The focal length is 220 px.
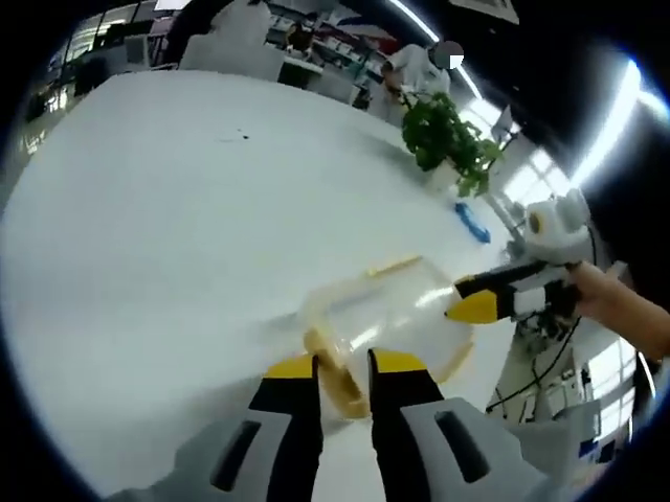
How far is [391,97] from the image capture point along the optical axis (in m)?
1.15

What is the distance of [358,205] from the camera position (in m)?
0.37

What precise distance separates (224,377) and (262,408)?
9.9 cm

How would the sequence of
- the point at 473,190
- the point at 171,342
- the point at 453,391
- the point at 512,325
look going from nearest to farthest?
1. the point at 171,342
2. the point at 453,391
3. the point at 512,325
4. the point at 473,190

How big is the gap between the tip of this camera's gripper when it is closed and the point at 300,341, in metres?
0.07

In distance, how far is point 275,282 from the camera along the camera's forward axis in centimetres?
20.5

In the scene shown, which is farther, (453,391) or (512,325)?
(512,325)

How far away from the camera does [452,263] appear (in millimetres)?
430

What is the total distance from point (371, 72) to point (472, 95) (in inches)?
95.34

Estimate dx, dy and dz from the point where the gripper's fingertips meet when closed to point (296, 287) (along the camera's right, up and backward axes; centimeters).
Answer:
(-4.2, 1.5, -9.1)

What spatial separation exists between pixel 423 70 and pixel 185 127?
1.45 metres

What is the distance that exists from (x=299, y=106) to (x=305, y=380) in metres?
0.74

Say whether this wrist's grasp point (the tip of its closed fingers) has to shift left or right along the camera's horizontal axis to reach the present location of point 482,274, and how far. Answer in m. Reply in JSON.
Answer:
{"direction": "right", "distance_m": 0.174}

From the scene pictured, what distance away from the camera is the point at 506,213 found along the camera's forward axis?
9.447ft

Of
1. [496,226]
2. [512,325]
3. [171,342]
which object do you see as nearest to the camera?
[171,342]

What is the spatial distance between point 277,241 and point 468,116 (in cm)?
552.2

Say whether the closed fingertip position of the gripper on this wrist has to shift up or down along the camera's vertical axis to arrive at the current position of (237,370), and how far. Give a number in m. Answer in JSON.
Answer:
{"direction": "down", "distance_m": 0.041}

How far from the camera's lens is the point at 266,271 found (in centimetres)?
20.7

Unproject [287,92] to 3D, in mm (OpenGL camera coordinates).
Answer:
(-203, 594, -658)

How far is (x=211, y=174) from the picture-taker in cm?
24.3

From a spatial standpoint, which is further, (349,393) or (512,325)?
(512,325)

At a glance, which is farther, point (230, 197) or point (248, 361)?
point (230, 197)

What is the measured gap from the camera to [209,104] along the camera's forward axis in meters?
0.36

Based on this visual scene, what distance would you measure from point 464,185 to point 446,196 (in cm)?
9.0

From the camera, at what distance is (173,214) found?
0.598 feet

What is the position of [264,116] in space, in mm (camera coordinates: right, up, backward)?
(-179, 311, -423)

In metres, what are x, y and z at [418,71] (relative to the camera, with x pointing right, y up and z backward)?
(0.492, 1.155, -1.014)
